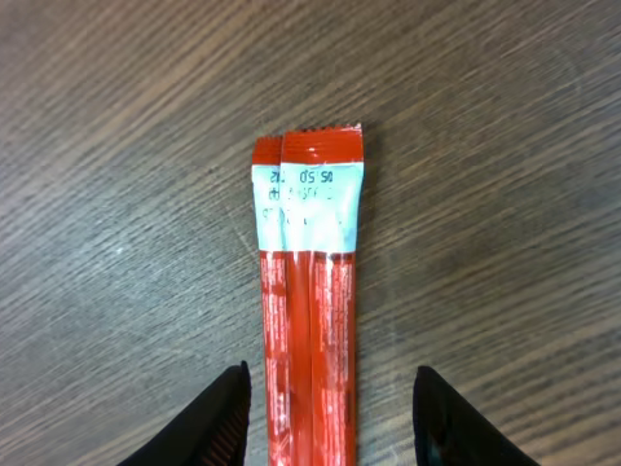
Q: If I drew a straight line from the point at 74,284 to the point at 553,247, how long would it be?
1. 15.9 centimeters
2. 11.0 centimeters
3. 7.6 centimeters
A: 1
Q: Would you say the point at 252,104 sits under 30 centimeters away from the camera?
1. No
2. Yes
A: 2
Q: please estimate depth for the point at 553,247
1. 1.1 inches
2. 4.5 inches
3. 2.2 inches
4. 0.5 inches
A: 2
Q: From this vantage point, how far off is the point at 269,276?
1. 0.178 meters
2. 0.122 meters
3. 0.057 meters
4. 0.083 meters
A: 2
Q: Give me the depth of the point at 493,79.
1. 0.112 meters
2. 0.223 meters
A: 1
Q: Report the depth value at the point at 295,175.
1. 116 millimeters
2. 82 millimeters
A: 1
